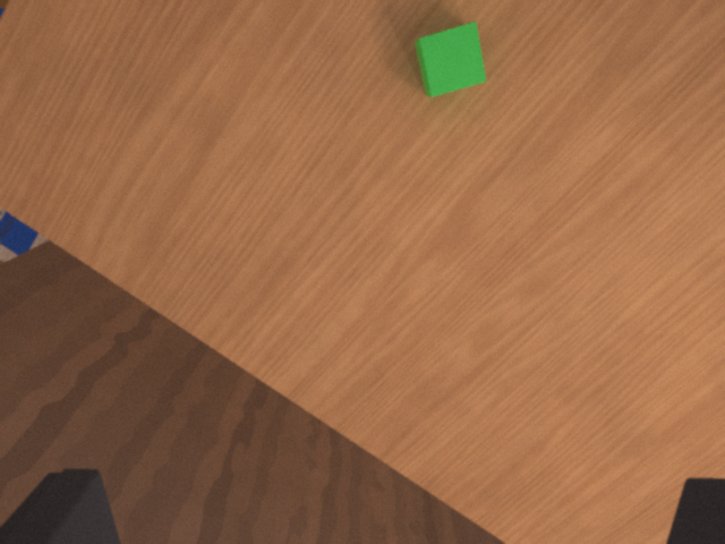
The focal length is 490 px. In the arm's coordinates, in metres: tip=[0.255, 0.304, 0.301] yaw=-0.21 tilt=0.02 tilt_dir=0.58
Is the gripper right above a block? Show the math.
Block: at (451, 59)
Spot straight below the gripper: (377, 192)
Offset right in the picture ≈ 0.046 m
Offset up in the picture ≈ 0.090 m
Picture right, in the arm's axes = (cos(yaw), sin(yaw)) = (cos(-0.21), sin(-0.21)) = (0.978, -0.208)
Picture up, in the arm's axes = (-sin(yaw), cos(yaw)) = (0.208, 0.978)
Move = offset right × picture right + offset up × picture up = 0.046 × (0.978, -0.208) + 0.090 × (0.208, 0.978) = (0.064, 0.078) m
New position = tip + move = (0.255, 0.304) + (0.064, 0.078) = (0.319, 0.382) m
Length of the move = √(0.064² + 0.078²) = 0.101 m
Lined up (within 0.02 m)? 0.101 ≥ 0.02, so no
